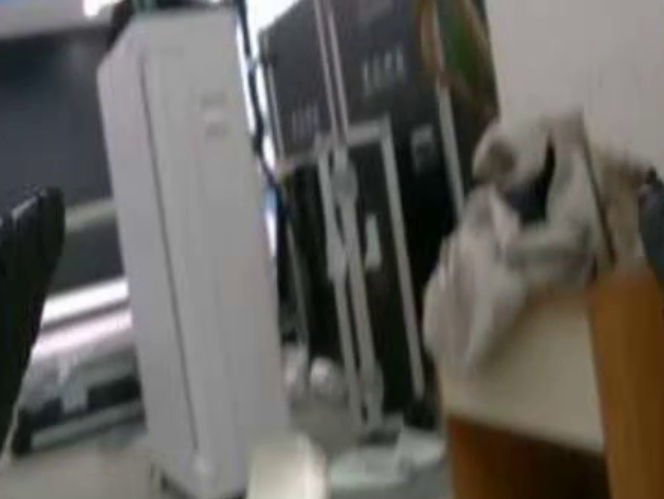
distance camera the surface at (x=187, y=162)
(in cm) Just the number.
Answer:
199.9
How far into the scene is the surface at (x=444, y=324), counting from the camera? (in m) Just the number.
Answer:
1.326
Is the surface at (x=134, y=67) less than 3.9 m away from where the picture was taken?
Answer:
yes
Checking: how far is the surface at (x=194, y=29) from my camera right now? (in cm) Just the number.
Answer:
201.5
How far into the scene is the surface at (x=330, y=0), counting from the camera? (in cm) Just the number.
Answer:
366.0
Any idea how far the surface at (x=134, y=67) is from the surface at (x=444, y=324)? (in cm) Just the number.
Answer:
108.7
